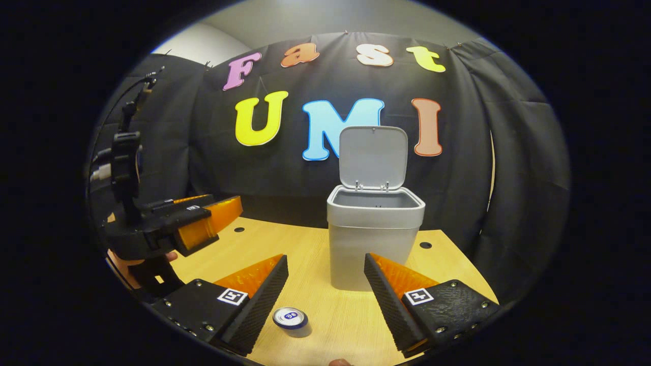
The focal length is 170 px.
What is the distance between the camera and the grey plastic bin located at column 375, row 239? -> 27.8 centimetres
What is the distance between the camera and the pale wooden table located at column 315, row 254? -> 50.0 centimetres
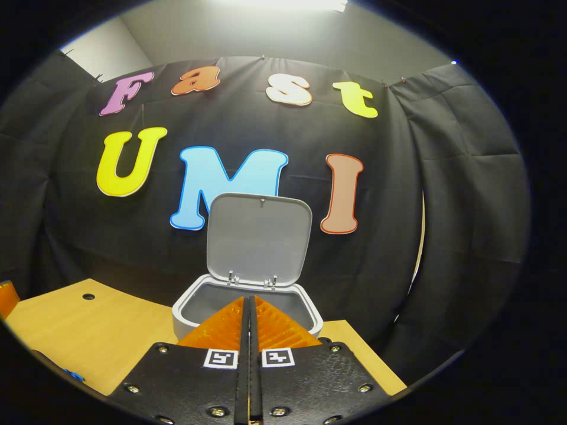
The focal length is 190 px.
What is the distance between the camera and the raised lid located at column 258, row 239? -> 33.0 centimetres
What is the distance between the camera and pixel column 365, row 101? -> 64.6 centimetres
